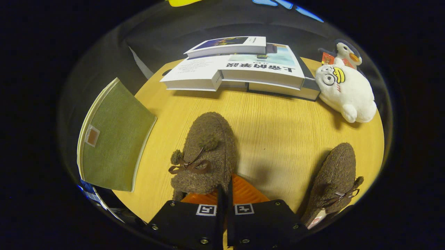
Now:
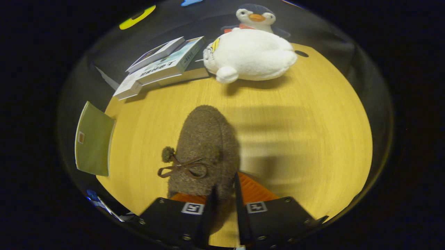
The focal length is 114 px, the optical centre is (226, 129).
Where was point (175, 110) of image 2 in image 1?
[289, 133]
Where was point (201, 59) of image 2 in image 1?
[312, 79]
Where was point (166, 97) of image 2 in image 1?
[264, 108]
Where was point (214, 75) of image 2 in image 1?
[317, 99]
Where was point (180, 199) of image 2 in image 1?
on the gripper
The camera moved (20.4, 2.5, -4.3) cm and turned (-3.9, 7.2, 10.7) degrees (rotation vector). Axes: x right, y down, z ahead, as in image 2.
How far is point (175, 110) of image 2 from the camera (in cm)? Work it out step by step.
Same point in image 1: (289, 133)
Lens distortion: too large to triangulate
Estimated depth: about 23.9 cm
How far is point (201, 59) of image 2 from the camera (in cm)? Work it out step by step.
Same point in image 1: (312, 79)
Lens distortion: too large to triangulate
Estimated depth: about 23.5 cm
